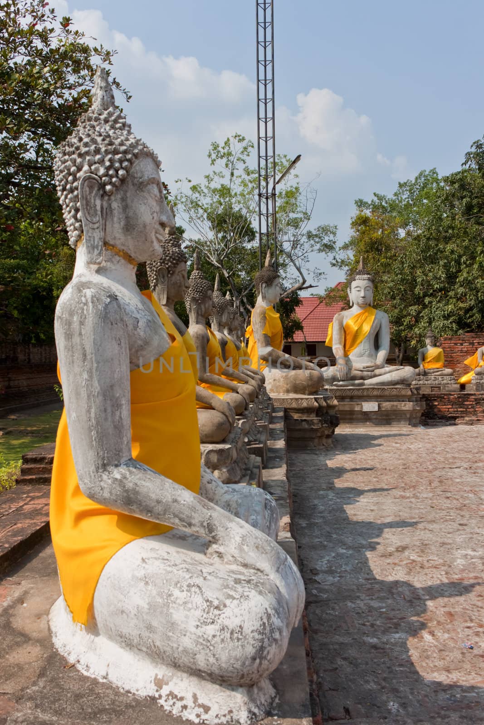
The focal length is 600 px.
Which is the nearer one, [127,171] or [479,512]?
[127,171]

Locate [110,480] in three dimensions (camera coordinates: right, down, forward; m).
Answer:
(-0.35, 0.31, 1.58)

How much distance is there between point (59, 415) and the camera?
12203 millimetres

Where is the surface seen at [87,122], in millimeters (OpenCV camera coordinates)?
(-486, -754, 1889)

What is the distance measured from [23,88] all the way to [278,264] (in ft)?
55.4

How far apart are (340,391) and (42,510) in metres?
7.10

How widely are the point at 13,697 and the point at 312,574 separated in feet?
7.51

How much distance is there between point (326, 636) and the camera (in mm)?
2818

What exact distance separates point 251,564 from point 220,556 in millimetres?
89

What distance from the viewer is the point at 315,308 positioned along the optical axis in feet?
111

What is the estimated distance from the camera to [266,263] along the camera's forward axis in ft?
33.9

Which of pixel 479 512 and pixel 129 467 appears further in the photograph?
pixel 479 512

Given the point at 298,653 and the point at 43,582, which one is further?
the point at 43,582

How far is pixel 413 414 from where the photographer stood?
9.95 meters

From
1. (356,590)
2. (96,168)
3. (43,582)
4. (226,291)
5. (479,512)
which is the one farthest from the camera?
(226,291)

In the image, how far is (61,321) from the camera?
5.44 feet

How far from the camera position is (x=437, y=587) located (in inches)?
131

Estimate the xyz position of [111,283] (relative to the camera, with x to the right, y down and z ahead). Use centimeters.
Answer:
(-39, -24, 179)

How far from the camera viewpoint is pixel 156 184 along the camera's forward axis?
1.91m

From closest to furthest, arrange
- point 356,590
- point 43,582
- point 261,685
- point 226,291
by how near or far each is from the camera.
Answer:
point 261,685 < point 43,582 < point 356,590 < point 226,291

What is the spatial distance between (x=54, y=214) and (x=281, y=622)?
22.8 feet

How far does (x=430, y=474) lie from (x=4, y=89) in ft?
21.0

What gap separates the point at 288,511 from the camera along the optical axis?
360 centimetres
